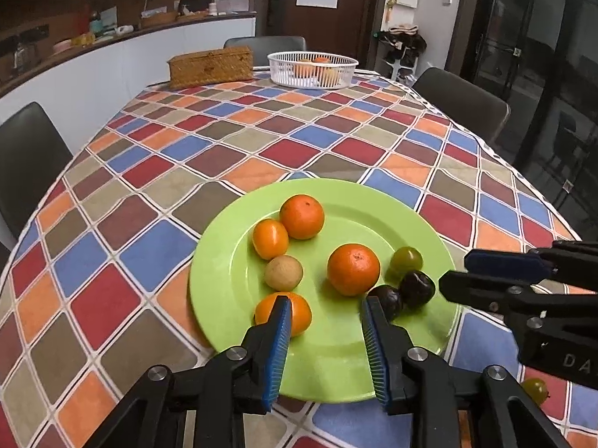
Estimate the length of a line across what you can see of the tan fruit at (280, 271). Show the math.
Actual span ≈ 2.7 cm
Endpoints: (268, 264), (299, 283)
Apparent span = √((299 − 268)² + (283 − 264)²) = 36 px
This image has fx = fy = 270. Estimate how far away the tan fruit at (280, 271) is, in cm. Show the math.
Depth = focal length × actual span / apparent span = 270 × 2.7 / 36 = 20.2 cm
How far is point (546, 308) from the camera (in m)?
0.080
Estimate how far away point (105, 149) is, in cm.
36.1
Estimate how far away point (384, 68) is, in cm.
182.3
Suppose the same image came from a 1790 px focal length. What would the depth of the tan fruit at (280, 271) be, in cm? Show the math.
Depth = focal length × actual span / apparent span = 1790 × 2.7 / 36 = 134.2 cm
